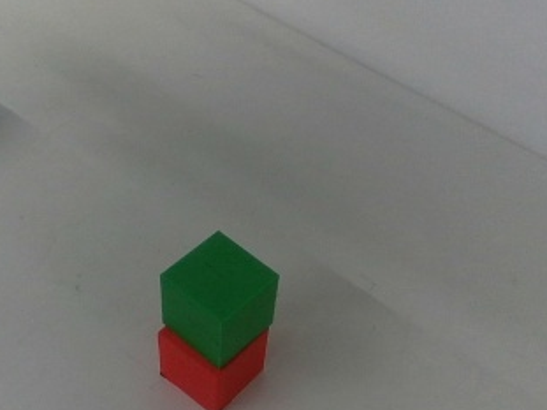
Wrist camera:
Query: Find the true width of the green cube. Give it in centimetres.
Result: Approx. 6.8 centimetres
